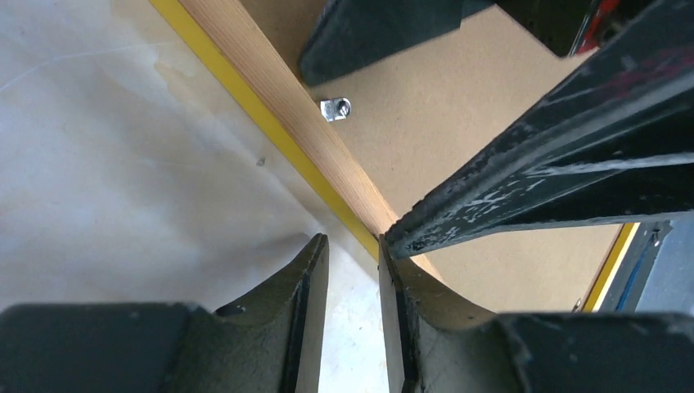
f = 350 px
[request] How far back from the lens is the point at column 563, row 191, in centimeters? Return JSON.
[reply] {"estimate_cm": 9}
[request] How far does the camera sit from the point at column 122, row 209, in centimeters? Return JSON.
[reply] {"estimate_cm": 11}
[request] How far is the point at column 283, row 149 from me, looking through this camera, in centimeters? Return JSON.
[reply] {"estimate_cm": 14}
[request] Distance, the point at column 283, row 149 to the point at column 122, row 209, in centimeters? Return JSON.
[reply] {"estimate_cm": 6}
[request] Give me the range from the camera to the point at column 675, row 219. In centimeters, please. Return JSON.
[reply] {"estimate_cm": 9}
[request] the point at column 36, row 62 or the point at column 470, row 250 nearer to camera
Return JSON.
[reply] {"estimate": "point at column 36, row 62"}
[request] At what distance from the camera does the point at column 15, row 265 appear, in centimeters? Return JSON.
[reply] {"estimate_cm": 10}
